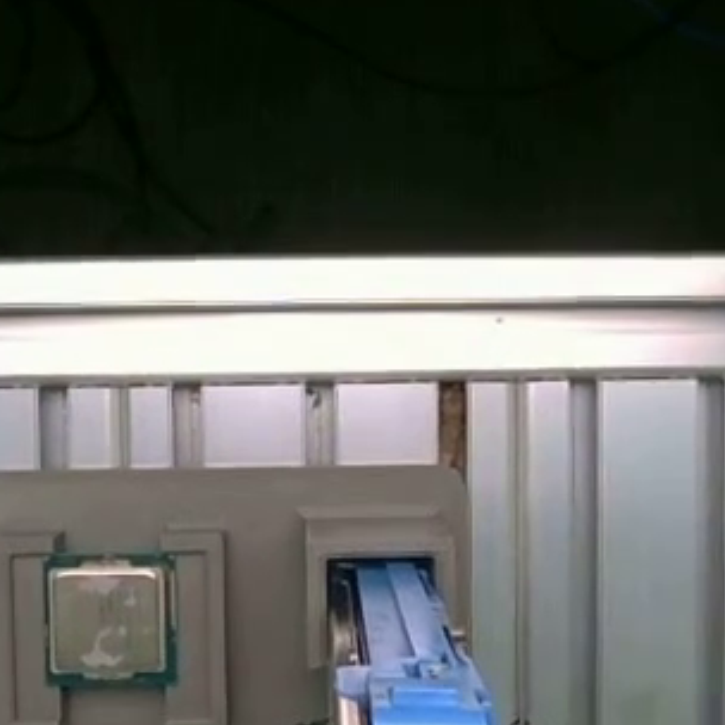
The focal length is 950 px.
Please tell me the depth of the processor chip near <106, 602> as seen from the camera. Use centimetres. It's about 26.6 cm away.
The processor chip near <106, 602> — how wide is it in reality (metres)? Approximately 0.034 m.
